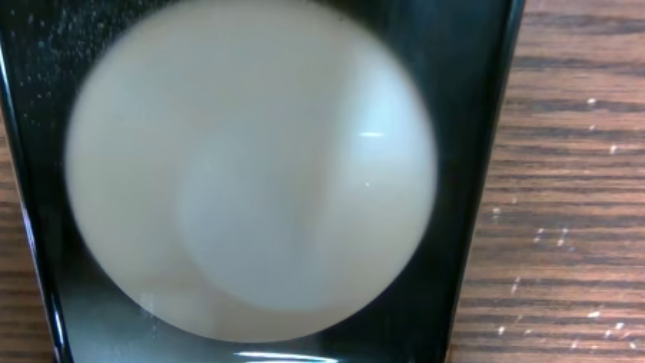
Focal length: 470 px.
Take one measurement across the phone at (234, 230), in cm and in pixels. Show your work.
True size ≈ 7.6 cm
Edge pixels: (27, 230), (472, 230)
Size in pixels = 472 - 27 = 445 px
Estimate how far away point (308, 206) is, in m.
0.07
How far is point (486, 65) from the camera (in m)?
0.07
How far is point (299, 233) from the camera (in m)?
0.08
